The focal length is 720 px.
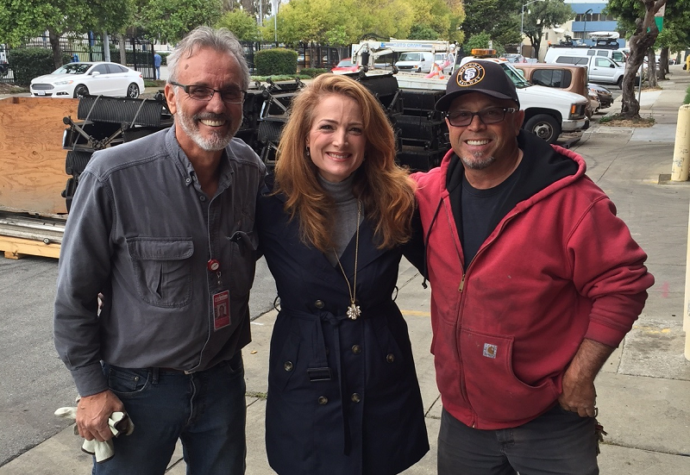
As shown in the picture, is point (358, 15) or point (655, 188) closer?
point (655, 188)

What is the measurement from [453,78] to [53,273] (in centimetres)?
624

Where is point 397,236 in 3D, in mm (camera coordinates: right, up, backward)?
(191, 3, -2627)

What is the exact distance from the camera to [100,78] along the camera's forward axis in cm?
2539

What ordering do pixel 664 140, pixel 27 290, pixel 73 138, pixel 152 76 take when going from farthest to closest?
pixel 152 76, pixel 664 140, pixel 73 138, pixel 27 290

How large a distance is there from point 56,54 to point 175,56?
32.2 meters

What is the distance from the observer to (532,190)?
237cm

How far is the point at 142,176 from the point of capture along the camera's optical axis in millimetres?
2414

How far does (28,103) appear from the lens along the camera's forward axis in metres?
9.09

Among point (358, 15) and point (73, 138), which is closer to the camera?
point (73, 138)

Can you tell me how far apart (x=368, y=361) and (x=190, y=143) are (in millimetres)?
997

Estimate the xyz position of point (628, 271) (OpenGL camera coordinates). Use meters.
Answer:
(0.90, -0.11, -2.27)

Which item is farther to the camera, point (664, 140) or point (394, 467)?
point (664, 140)

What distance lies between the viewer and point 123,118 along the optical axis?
8820mm

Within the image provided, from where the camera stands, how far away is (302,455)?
262 centimetres

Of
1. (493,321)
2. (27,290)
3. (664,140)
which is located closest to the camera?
(493,321)

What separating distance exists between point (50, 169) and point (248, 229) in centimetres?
758

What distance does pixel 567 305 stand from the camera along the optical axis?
2.40 metres

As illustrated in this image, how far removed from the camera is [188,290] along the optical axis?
8.09ft

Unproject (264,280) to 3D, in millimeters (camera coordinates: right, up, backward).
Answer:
(-842, -450, -7488)

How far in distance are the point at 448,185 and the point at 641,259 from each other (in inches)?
27.4

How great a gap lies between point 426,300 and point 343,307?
14.4 ft

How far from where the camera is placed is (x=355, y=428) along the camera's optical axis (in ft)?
8.48
